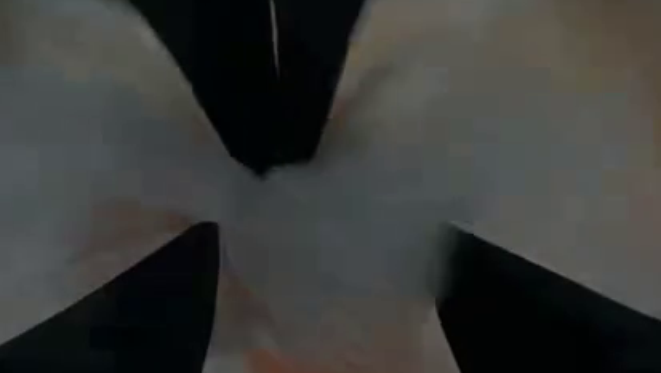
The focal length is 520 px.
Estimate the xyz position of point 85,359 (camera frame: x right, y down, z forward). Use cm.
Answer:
(-2.6, 1.8, 5.4)

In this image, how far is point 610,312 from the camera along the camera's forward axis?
0.238 feet

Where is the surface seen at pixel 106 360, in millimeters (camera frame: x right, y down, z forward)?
(-24, 19, 55)

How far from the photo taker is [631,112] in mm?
287

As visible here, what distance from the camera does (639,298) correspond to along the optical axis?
22.1 centimetres

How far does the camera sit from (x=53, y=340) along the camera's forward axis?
58mm

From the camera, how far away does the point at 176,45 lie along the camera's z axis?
10.9cm

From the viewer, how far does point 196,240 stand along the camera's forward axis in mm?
93

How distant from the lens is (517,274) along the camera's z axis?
0.273 ft

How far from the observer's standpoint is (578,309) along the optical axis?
0.072m

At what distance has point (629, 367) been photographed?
2.34 inches

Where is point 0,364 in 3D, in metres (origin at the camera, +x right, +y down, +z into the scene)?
(-0.023, 0.013, 0.035)
